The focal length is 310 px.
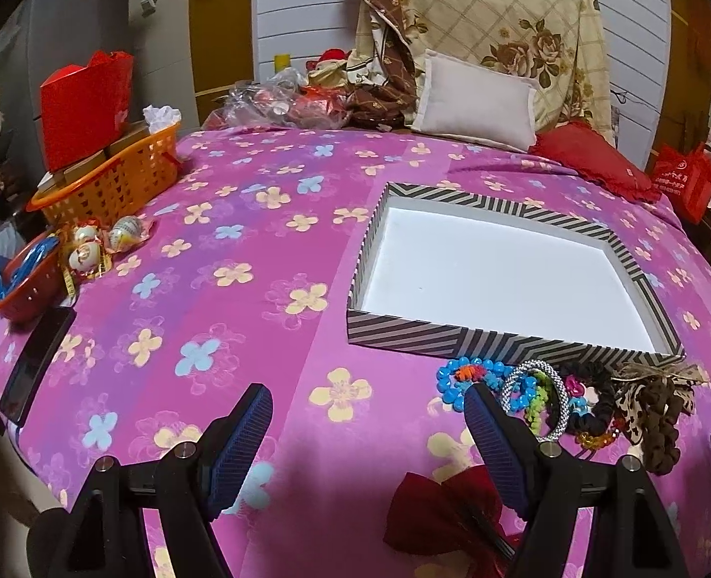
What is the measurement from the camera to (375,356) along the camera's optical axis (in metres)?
0.22

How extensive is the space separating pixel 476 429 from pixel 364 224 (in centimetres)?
29.5

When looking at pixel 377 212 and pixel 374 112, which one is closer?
pixel 377 212

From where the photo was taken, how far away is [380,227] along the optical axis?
32.9 cm

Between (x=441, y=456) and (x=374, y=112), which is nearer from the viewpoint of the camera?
(x=441, y=456)

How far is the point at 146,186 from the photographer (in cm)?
44.3

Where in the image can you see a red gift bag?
(86, 105)

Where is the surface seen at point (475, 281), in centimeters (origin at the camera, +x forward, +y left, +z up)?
(27.9, -11.4, 0.8)

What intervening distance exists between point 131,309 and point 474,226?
402 mm

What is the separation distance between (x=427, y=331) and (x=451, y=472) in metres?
0.09

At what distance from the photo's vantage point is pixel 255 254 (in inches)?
12.58

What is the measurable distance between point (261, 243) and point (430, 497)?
0.968 ft

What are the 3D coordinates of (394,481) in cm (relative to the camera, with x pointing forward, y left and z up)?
(15.3, -2.2, -11.2)

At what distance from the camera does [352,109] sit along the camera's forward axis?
862 mm

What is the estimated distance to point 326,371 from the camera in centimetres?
21.2

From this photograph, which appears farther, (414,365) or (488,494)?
(414,365)

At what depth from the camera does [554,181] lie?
53.4 centimetres

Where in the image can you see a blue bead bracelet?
(451, 383)

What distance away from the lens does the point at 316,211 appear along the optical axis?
38.3 cm
